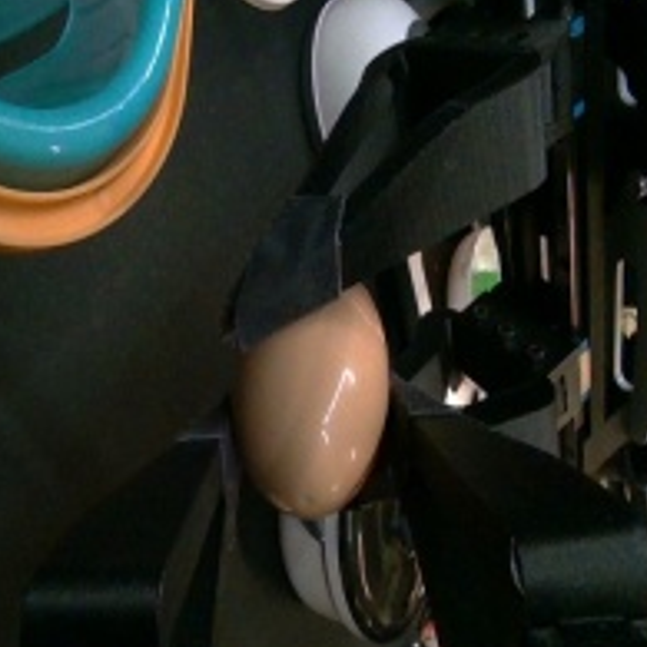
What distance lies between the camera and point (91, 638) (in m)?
0.07

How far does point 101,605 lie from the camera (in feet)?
0.22

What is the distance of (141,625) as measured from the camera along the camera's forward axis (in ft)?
0.22

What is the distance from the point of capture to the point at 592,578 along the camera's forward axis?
0.239ft

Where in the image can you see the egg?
[313,399]
